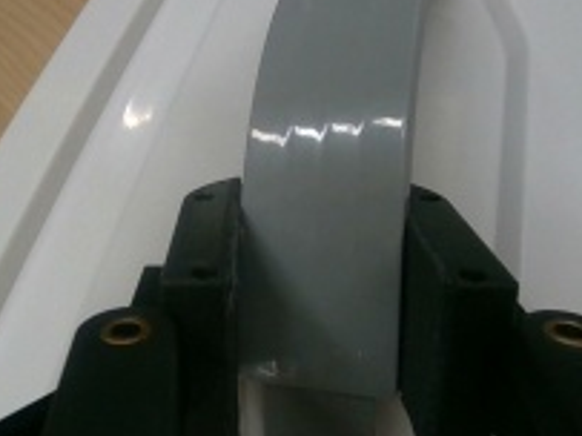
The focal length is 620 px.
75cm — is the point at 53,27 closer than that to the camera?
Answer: yes
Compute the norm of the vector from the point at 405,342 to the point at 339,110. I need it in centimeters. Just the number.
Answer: 4
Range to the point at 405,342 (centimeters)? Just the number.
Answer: 10
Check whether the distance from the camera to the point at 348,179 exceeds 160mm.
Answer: no
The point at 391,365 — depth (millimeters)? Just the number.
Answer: 98
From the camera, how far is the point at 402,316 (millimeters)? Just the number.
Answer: 97
